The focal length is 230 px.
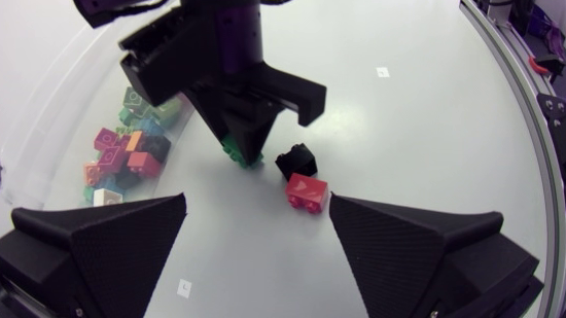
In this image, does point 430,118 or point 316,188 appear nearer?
point 316,188

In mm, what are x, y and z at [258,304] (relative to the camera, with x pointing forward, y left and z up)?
(182, 18, -132)

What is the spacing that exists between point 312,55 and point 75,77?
0.294 m

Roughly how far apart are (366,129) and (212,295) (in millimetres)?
231

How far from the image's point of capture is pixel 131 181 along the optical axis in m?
0.222

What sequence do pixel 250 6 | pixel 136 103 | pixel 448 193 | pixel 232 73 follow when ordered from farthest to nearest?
pixel 136 103 → pixel 448 193 → pixel 232 73 → pixel 250 6

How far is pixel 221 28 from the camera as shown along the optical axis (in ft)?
0.412

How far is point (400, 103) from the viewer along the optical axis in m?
0.242

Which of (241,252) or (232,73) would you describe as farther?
(241,252)

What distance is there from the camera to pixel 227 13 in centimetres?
12.0

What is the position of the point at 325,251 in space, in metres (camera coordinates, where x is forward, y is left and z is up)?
(0.193, -0.039, -0.082)

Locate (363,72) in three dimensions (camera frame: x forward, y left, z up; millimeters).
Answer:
(275, -107, 109)

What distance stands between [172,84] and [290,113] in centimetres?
16.8

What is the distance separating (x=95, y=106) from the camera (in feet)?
0.515

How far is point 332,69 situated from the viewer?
28.8cm

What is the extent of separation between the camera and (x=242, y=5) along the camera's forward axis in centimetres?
12.0

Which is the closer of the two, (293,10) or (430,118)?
(430,118)

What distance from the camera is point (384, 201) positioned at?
0.661ft

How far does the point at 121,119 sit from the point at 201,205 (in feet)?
0.412

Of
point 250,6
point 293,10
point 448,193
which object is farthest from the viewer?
point 293,10

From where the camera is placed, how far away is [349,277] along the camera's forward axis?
0.583 ft

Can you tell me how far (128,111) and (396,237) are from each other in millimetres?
250

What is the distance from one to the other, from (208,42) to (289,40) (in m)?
0.252
